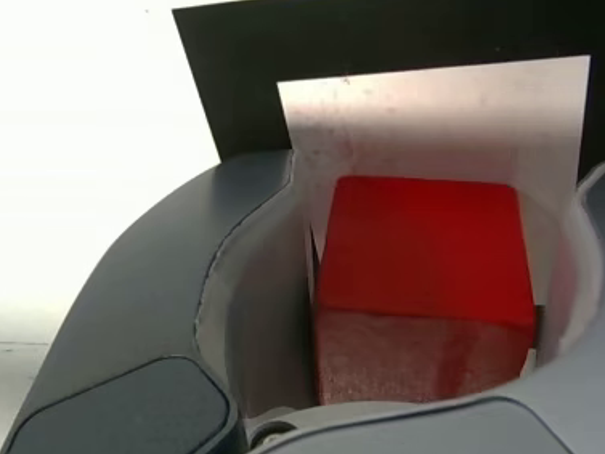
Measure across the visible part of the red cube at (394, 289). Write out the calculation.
Physical span ≈ 4.0 cm
Opposite edges: (318, 289), (530, 289)
Apparent span = 530 - 318 = 212 px
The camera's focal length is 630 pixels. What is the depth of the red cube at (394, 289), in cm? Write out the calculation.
Distance = focal length · physical span / apparent span = 630 · 4.0 / 212 = 11.9 cm
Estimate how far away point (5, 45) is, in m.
0.138
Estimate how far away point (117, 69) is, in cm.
13.7
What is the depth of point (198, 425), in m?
0.069
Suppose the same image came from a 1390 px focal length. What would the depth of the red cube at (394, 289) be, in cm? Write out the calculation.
Distance = focal length · physical span / apparent span = 1390 · 4.0 / 212 = 26.2 cm
